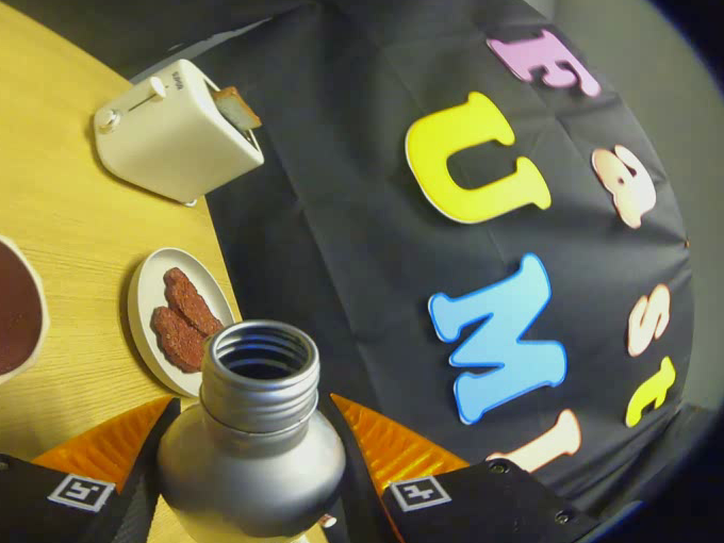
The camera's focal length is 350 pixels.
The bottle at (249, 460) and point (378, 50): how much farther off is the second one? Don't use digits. Sixty-seven centimetres
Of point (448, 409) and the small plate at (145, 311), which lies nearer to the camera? The small plate at (145, 311)
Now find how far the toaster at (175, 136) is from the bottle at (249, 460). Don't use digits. Forty-two centimetres
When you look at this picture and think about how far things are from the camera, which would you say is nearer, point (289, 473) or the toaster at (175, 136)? Point (289, 473)
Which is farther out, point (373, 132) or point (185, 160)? Point (373, 132)
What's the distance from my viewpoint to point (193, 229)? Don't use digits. Fifty-four centimetres
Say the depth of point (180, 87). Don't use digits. Thirty-two centimetres
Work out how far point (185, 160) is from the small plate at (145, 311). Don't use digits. Twenty-five centimetres
